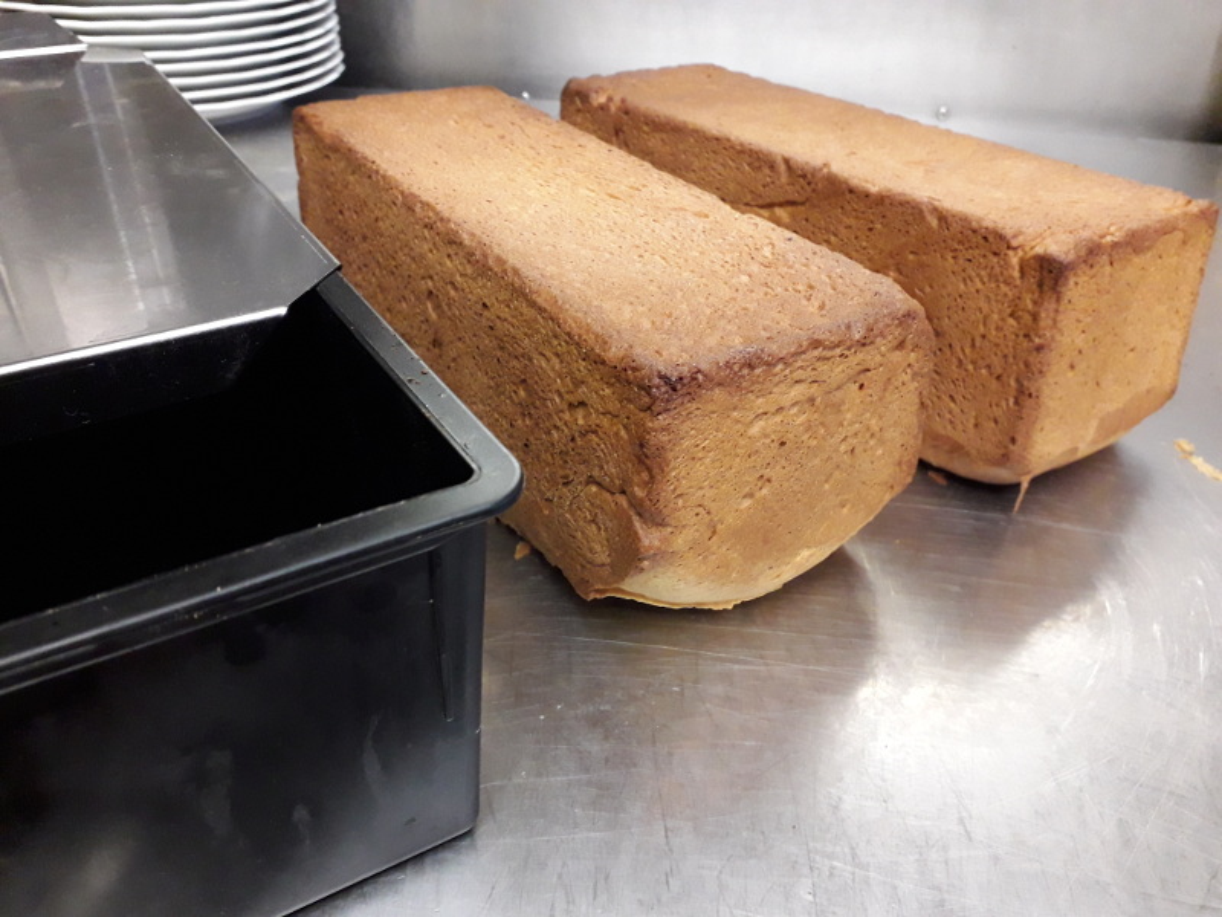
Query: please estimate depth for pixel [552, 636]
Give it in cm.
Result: 83.6 cm
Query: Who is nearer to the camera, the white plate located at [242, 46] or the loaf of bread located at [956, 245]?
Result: the loaf of bread
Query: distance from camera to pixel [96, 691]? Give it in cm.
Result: 61.5 cm
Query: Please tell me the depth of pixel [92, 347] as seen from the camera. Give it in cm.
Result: 65.9 cm
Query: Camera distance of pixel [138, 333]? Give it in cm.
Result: 66.6 cm
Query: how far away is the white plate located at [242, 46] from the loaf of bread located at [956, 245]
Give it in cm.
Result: 53.6 cm
